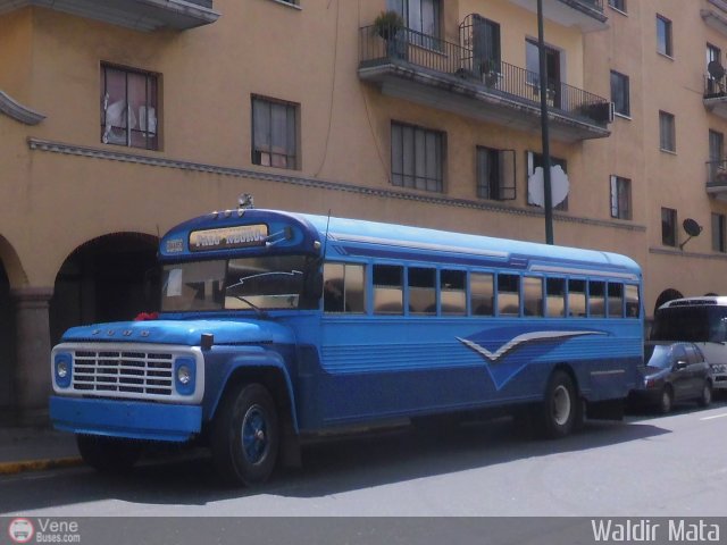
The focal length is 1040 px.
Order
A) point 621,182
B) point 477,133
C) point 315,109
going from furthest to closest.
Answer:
point 621,182, point 477,133, point 315,109

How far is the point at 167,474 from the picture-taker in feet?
38.1

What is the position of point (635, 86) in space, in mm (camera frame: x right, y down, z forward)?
(8229, -5618, 31312)

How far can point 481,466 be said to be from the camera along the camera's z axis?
12.6 meters

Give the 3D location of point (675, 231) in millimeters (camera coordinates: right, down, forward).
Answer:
(10119, -1345, 33594)

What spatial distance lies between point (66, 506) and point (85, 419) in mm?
1117

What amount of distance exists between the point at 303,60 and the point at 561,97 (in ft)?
32.6

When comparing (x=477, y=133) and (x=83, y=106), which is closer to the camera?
(x=83, y=106)

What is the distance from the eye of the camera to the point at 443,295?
13047 mm

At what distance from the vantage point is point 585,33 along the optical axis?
28.8 m

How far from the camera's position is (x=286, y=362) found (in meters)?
10.8

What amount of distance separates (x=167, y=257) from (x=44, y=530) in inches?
172

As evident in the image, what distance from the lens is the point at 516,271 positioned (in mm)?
14531

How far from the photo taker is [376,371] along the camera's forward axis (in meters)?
11.9

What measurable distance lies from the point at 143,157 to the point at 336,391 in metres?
6.85

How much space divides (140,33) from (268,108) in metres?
3.11

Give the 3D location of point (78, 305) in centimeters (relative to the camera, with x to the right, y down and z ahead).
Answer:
(-512, 60, 1862)

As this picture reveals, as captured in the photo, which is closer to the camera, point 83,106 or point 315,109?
point 83,106

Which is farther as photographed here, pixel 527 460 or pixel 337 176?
pixel 337 176

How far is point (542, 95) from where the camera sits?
21531mm

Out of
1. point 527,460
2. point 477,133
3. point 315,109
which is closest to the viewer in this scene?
point 527,460

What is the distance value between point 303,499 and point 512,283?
221 inches

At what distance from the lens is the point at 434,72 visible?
2128cm
